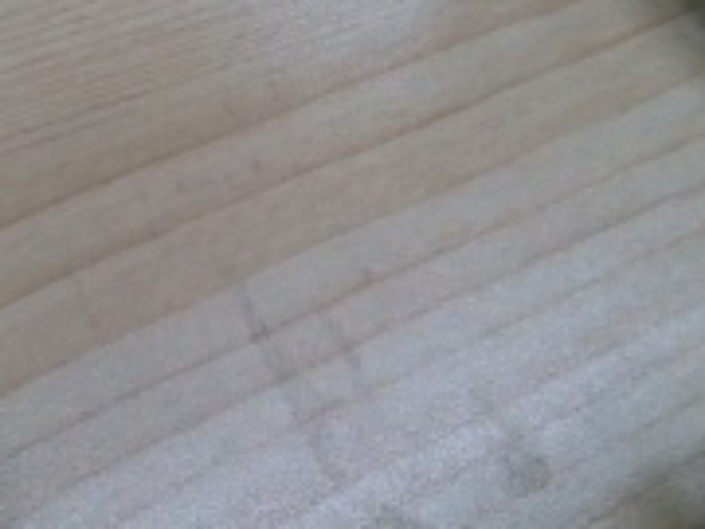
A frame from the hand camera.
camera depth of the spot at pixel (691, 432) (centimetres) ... 11
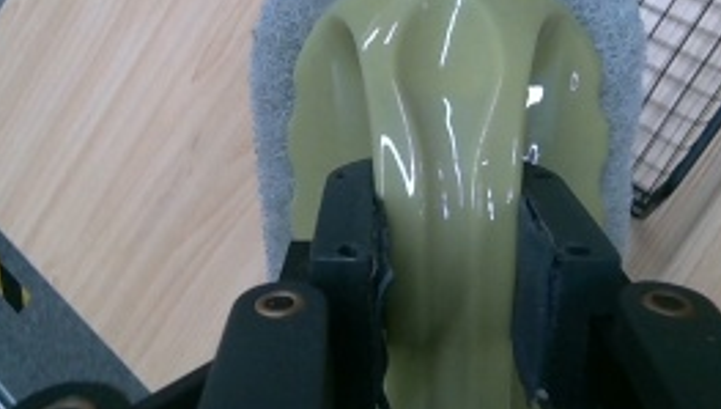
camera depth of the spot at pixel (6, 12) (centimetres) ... 42
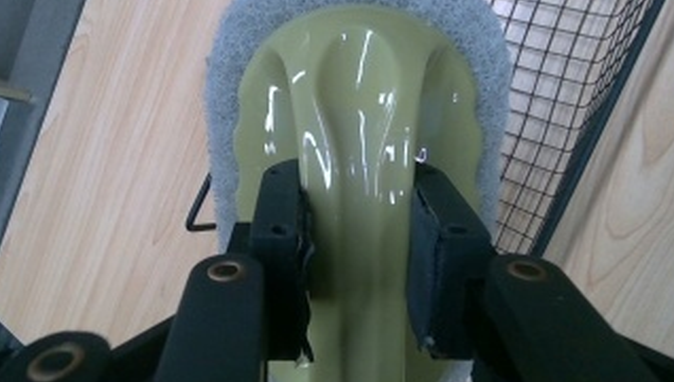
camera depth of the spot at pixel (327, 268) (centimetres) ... 9
